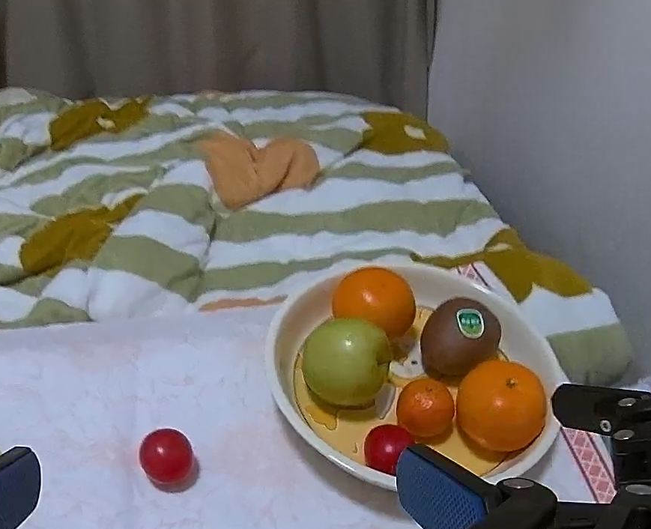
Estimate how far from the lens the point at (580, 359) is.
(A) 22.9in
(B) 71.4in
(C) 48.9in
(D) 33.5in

(A)

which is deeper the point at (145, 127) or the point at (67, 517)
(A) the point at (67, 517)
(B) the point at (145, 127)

(B)

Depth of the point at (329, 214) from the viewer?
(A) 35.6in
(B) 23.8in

(A)

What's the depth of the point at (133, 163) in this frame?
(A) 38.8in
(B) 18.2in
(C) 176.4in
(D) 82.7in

(A)

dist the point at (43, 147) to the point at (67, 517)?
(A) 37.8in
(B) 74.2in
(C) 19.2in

(A)

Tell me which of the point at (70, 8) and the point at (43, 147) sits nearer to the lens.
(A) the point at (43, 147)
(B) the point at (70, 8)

(A)

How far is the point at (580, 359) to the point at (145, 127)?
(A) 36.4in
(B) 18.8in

(A)

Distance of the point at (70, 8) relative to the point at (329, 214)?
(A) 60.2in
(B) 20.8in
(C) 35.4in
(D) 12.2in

(C)

